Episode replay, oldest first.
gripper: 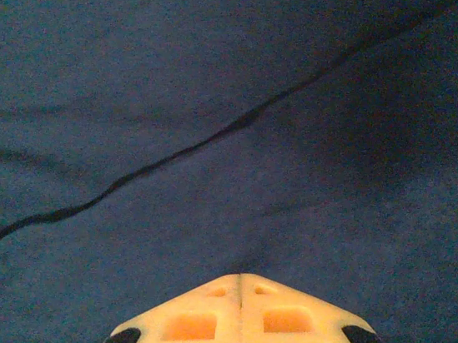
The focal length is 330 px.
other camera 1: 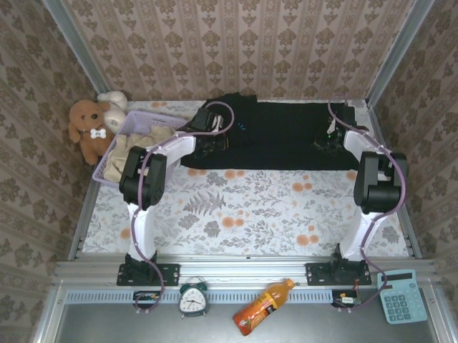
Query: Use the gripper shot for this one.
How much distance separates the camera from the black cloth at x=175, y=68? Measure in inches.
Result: 6.4
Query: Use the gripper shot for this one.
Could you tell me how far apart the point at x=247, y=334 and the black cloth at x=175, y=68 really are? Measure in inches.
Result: 5.3
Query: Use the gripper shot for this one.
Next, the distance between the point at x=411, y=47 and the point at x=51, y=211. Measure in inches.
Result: 8.9
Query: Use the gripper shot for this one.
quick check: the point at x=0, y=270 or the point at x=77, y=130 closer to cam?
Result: point at x=77, y=130
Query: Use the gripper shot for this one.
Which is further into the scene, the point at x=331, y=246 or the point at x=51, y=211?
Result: point at x=51, y=211
